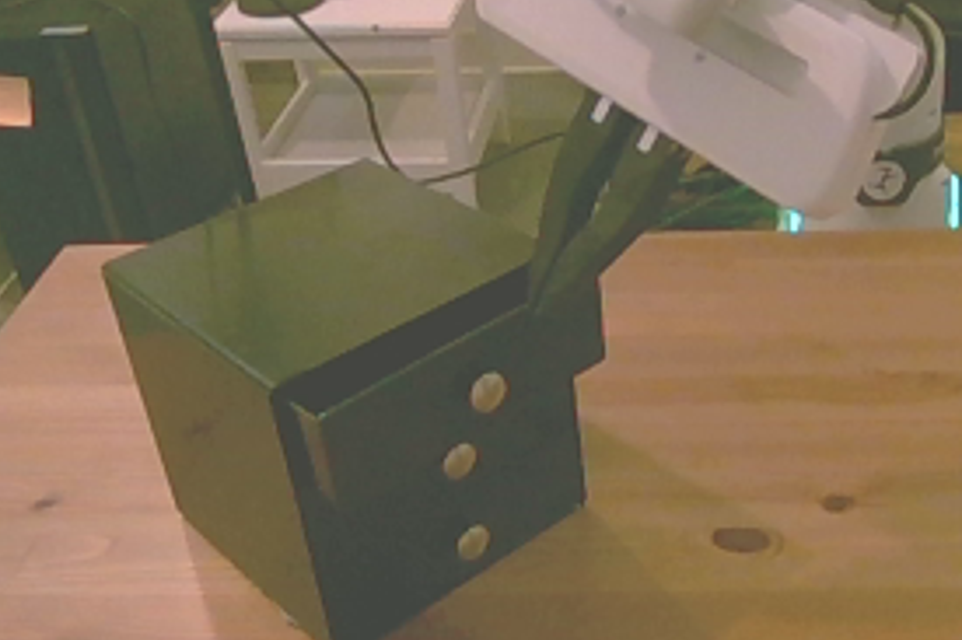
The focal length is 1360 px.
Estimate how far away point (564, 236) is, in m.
0.595
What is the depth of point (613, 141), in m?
0.584
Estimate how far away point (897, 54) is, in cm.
52.9
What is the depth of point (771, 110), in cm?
53.8
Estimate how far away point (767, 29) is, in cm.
54.0
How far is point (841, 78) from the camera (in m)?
0.524
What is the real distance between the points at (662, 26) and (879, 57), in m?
0.095
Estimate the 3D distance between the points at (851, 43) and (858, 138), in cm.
3.6
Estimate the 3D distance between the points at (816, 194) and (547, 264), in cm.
13.3
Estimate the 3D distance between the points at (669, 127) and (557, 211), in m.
0.067
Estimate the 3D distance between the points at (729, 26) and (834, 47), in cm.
4.9
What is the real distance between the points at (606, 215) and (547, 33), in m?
0.084
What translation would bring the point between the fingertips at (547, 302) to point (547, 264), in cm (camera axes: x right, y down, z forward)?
0.1, -1.7, -1.3
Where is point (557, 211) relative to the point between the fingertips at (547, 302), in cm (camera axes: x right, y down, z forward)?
0.6, -3.9, -1.5
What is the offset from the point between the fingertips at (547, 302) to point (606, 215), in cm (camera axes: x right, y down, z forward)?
2.8, -3.7, -2.7
